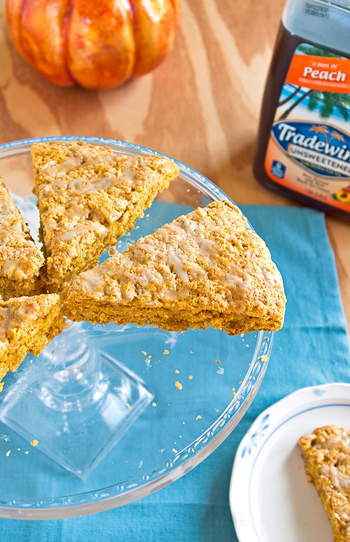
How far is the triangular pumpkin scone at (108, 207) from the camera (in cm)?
57.1
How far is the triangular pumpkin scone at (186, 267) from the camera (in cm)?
53.8
